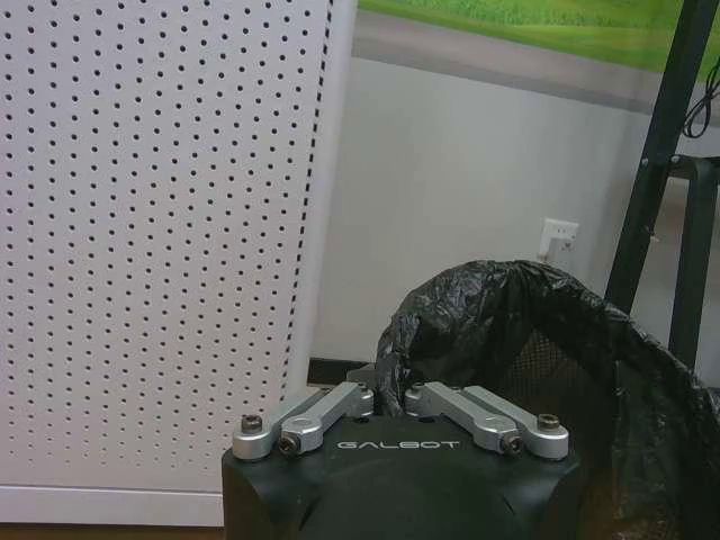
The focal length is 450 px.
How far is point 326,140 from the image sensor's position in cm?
42.4

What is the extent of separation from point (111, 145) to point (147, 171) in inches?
1.41

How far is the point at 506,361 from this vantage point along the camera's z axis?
11.71 inches

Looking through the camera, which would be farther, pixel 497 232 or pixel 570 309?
pixel 497 232

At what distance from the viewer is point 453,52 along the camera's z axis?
2.875 feet

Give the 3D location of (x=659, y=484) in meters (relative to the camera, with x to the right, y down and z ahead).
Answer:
(0.179, 0.124, 0.264)

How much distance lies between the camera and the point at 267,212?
0.418 m

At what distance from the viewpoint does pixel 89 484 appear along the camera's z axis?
1.488 ft

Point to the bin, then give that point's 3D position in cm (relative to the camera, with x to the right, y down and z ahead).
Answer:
(540, 360), at (12.2, 5.7, 30.0)

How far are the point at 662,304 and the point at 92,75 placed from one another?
1.209m

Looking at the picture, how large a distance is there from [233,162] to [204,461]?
30.9 centimetres

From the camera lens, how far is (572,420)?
293 millimetres

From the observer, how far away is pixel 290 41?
390 millimetres

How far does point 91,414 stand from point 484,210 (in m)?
0.795

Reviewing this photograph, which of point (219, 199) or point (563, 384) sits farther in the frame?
point (219, 199)

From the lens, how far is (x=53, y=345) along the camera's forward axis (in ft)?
1.374

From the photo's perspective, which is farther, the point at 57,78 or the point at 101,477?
the point at 101,477

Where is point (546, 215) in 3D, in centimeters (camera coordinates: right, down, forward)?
(40.9, -13.5, 97.8)
